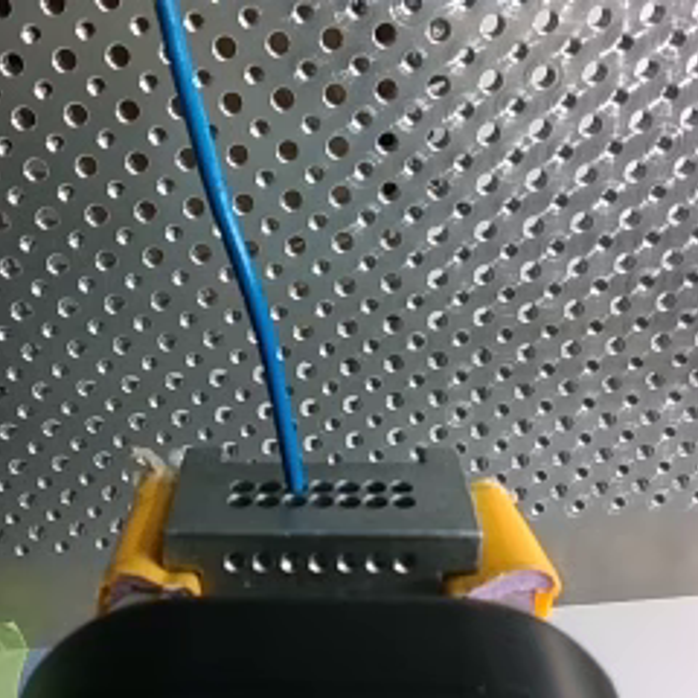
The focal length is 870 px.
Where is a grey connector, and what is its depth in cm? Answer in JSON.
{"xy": [318, 513], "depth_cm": 11.4}
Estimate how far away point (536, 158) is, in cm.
35.3
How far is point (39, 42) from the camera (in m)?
0.326
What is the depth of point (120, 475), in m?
0.422
